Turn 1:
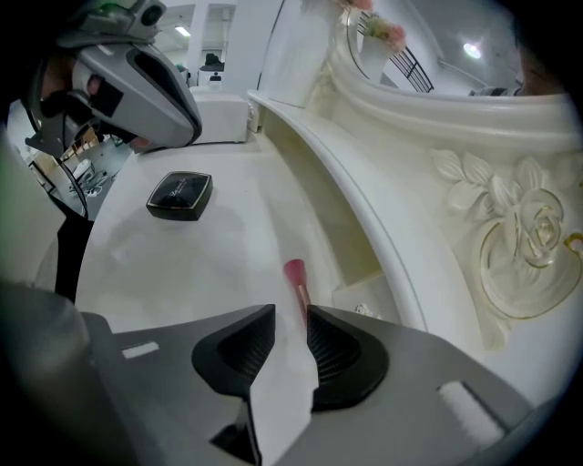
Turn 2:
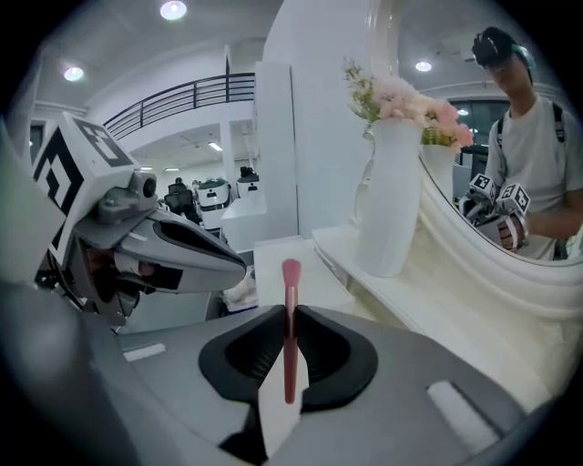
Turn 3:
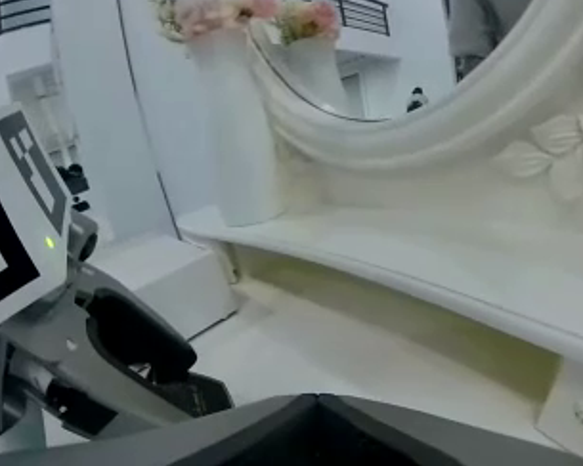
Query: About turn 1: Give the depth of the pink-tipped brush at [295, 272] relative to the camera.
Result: It's roughly 13.3cm from the lens.
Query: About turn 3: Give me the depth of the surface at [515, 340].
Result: The surface at [515, 340] sits about 19.8cm away.
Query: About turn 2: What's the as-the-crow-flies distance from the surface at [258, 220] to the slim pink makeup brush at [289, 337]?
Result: About 100.0cm.
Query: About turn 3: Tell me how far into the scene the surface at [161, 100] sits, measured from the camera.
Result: 83.1cm, roughly.
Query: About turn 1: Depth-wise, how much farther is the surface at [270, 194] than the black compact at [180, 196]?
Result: I'd say 6.7cm.
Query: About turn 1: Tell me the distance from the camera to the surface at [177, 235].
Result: Roughly 12.3cm from the viewpoint.
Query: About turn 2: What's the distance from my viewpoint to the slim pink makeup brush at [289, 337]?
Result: It's about 10.3cm away.
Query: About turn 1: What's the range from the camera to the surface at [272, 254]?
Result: Around 14.6cm.
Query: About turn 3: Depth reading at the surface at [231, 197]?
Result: Looks like 36.9cm.
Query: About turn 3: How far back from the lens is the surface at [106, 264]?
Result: 42.0cm, roughly.
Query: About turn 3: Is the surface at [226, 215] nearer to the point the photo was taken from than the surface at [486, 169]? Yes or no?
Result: No.
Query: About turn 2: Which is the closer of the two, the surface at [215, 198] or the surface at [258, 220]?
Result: I'd say the surface at [258, 220].
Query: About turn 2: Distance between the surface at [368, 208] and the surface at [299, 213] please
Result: About 87.2cm apart.
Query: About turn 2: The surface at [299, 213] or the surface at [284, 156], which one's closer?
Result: That's the surface at [284, 156].
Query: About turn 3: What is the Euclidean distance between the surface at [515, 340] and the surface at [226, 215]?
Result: Just about 35.8cm.
